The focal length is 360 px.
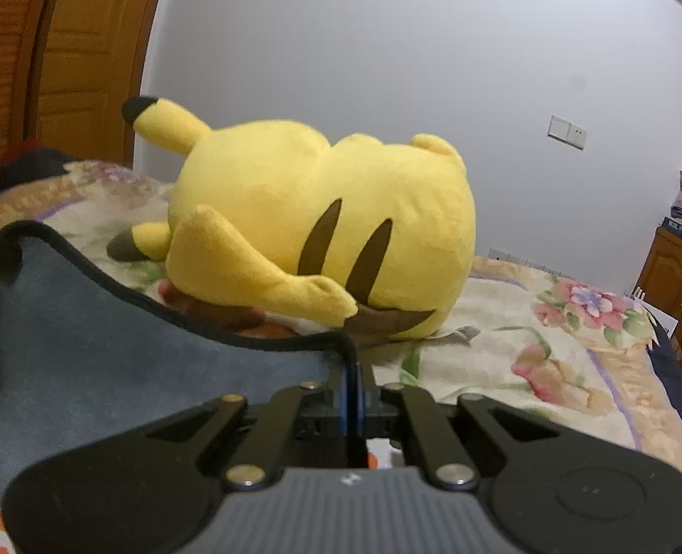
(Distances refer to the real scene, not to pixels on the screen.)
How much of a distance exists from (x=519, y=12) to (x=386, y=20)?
1.819 ft

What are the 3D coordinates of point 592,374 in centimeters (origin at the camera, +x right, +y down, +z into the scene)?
(38.1, 14.6, 42.8)

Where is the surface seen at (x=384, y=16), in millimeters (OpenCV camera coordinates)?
(166, -1053, 1149)

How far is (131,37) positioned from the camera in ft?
4.014

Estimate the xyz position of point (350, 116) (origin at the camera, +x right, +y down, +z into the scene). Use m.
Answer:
(0.033, -0.649, 1.346)

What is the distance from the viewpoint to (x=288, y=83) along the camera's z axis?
134.3 centimetres

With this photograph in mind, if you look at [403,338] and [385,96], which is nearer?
[403,338]

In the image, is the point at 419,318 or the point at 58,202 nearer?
the point at 419,318

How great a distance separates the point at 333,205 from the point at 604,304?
63.0cm

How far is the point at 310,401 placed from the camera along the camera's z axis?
9.6cm

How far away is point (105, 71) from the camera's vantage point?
3.879 ft

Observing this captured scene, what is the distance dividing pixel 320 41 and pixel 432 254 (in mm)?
1321

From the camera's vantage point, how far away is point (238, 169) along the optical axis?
37.4 centimetres

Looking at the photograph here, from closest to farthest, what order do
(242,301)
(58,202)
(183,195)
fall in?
(242,301) < (183,195) < (58,202)

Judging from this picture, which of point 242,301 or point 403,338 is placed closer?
point 242,301

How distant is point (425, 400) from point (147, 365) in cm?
16.9

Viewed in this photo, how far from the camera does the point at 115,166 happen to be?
29.95 inches

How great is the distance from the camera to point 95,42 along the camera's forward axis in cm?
104.0

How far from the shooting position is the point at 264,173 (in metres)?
0.377

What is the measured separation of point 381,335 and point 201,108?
155.7cm

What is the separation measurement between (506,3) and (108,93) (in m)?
1.799

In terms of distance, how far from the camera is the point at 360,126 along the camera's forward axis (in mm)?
1353

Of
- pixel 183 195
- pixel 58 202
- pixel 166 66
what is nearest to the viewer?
pixel 183 195
